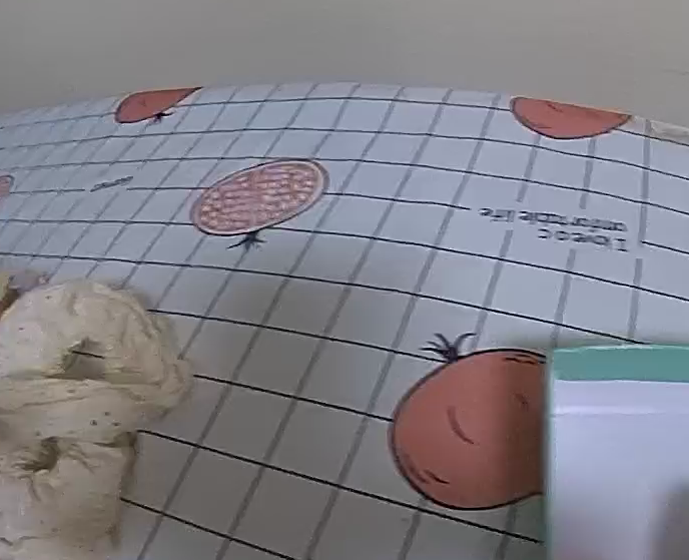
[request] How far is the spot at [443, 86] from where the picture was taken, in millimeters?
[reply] 389 mm.
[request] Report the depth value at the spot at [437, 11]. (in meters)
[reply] 0.363 m.
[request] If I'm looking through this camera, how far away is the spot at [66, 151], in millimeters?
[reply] 429 mm.
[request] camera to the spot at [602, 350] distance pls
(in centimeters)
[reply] 17.9 cm.
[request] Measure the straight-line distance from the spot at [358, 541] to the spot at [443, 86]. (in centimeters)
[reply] 30.1 cm.
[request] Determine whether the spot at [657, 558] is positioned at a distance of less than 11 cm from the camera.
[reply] No.
